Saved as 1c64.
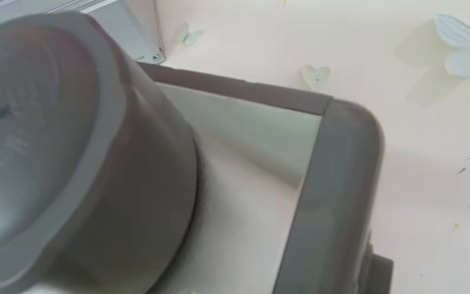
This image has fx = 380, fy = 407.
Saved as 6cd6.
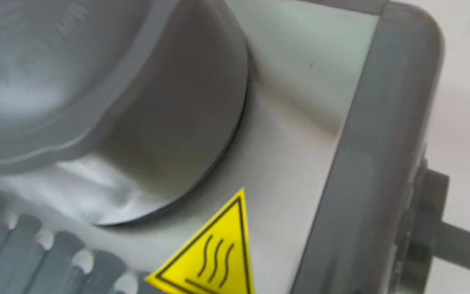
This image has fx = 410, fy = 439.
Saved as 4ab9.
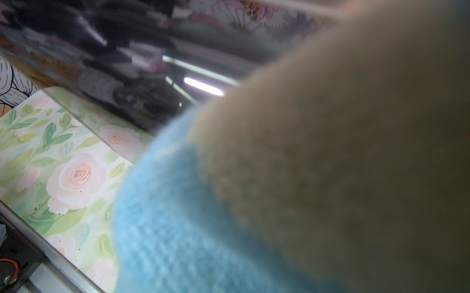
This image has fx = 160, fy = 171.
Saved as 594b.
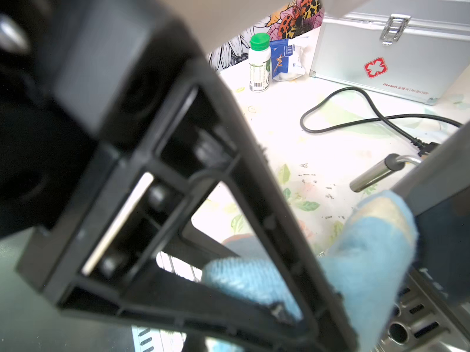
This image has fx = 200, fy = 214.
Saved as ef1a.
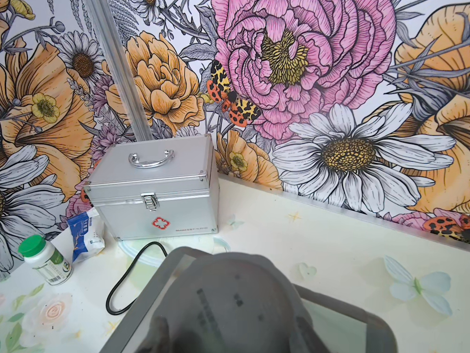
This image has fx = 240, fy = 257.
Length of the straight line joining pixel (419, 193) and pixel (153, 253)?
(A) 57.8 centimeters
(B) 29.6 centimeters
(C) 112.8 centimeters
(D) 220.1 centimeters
(A)
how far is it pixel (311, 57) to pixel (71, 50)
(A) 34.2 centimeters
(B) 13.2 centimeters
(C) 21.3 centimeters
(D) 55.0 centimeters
(D)
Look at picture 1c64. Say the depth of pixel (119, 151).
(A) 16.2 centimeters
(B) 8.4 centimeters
(B)
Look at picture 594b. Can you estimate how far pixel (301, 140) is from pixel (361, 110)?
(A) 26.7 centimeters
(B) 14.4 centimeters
(B)
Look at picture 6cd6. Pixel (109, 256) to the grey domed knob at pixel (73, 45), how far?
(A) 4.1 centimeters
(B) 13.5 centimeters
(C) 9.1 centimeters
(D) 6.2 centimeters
(D)
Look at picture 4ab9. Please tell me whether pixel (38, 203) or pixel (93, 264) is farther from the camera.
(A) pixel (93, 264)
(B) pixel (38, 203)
(B)
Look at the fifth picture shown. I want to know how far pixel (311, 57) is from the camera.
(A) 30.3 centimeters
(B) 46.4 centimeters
(B)
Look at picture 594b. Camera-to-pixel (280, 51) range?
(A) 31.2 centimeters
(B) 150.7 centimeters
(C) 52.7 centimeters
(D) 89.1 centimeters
(C)
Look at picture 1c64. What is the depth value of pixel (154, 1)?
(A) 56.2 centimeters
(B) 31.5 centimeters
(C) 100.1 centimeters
(A)
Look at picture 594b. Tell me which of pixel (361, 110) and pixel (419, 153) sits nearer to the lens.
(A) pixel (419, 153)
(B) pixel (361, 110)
(A)
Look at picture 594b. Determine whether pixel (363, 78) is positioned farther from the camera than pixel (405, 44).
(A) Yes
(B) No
(A)
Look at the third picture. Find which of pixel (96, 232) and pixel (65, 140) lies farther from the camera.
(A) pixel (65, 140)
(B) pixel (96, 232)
(A)
